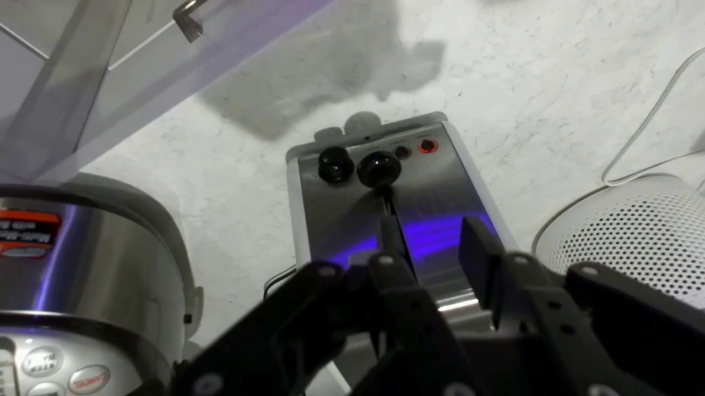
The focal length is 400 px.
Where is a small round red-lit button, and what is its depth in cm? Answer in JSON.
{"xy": [427, 146], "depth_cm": 33.8}
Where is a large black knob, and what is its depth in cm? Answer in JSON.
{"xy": [336, 165], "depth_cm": 31.6}
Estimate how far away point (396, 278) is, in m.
0.115
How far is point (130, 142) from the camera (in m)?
0.330
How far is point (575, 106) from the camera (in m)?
0.407
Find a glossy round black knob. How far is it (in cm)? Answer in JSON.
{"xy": [380, 165], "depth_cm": 29.3}
